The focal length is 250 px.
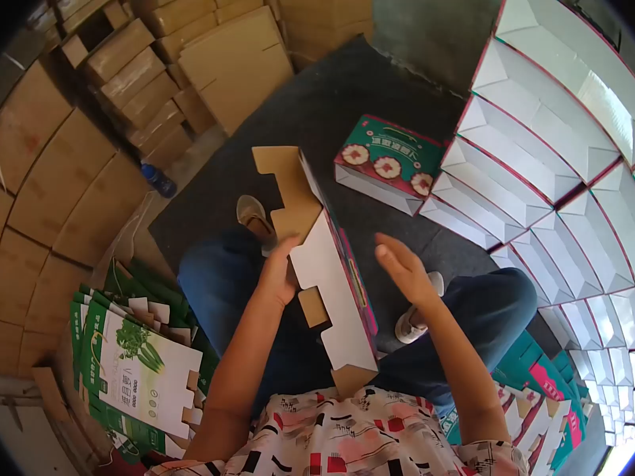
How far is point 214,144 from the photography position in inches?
38.59

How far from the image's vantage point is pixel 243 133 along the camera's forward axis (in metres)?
1.001

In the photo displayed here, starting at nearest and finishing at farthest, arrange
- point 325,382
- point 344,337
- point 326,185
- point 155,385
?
point 344,337, point 325,382, point 155,385, point 326,185

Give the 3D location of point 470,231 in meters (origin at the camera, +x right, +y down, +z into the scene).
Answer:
(0.548, -0.027, 0.755)

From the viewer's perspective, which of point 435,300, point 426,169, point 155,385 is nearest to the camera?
point 435,300

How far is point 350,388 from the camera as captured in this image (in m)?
0.339

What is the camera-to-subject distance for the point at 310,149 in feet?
3.481

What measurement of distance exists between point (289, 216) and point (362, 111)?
884mm

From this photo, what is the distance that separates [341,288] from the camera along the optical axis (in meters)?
0.396

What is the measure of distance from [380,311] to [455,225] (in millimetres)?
410

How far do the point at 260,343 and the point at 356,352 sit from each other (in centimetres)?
15.9

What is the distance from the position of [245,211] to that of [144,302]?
459 millimetres

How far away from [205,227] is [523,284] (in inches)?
37.09

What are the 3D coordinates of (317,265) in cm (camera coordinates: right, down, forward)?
(0.0, 4.4, 38.8)

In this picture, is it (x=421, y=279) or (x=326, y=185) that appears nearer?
(x=421, y=279)

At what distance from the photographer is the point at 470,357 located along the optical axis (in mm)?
269

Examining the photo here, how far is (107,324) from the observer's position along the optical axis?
19.33 inches

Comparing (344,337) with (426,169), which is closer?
(344,337)

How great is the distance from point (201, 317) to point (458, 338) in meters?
0.414

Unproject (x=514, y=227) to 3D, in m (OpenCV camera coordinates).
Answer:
(0.612, -0.040, 0.577)

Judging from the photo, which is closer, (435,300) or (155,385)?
(435,300)

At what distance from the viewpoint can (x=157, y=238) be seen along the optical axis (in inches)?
32.81

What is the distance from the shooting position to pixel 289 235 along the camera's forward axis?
0.376 m
